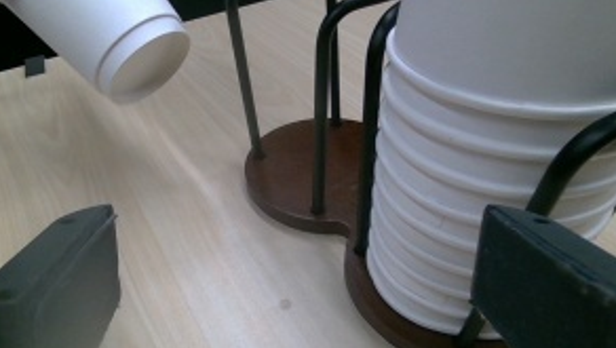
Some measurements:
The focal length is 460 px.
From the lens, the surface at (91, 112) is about 382 mm away.
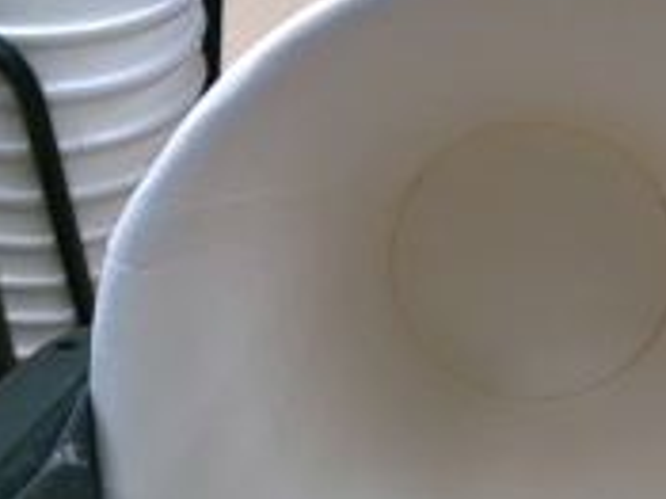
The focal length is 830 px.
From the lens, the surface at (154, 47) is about 210 mm away.
